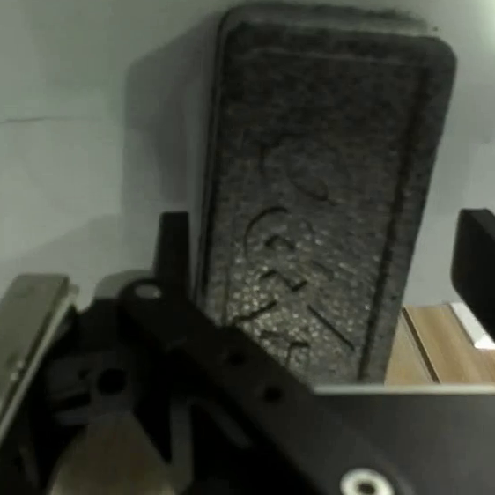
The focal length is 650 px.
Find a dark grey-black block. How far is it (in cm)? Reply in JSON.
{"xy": [334, 75], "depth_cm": 15.1}
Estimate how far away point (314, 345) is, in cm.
17.2
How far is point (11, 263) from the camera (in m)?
0.20
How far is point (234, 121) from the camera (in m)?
0.15
